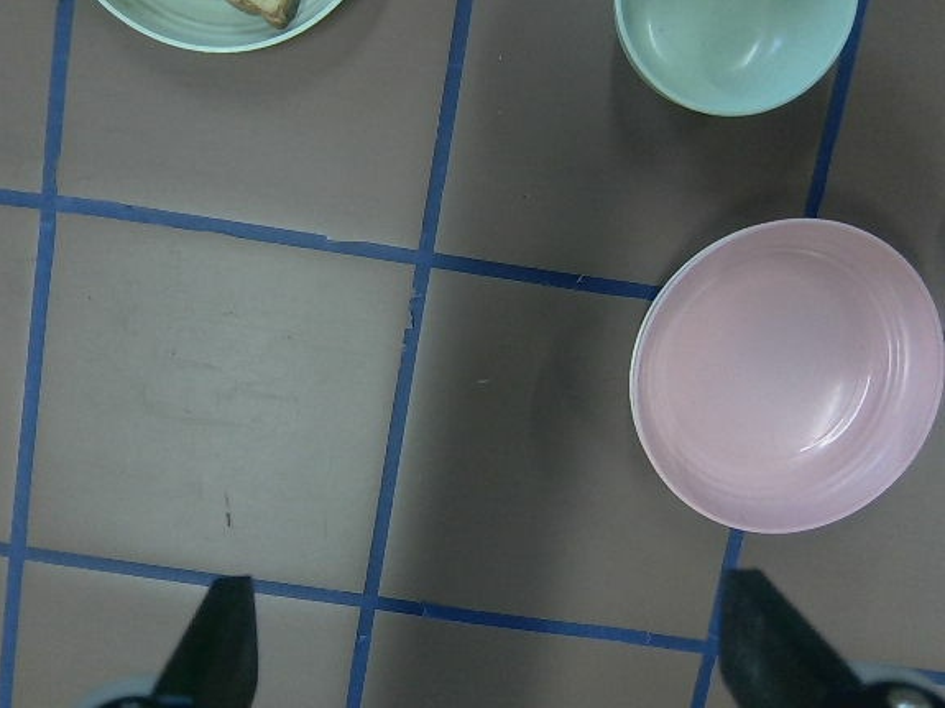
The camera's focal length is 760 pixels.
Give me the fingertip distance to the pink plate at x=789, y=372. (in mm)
410 mm
